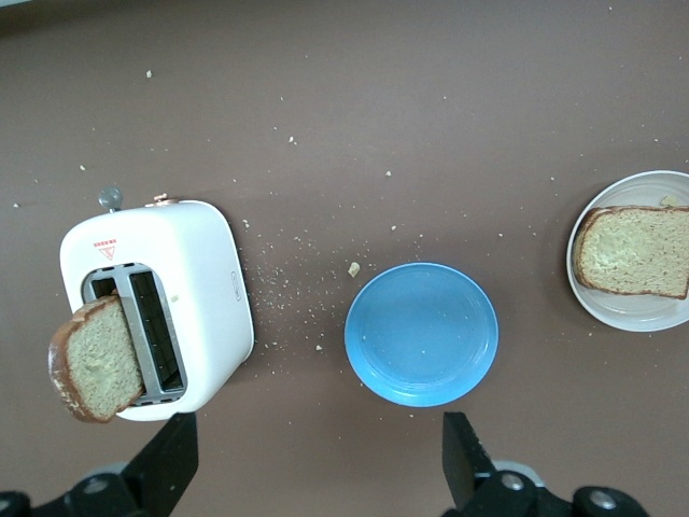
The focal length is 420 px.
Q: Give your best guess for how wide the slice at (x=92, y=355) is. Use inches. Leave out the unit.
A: 3.2
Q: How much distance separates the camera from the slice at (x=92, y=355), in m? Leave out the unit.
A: 0.382
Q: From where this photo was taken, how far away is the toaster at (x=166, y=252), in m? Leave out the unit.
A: 0.404
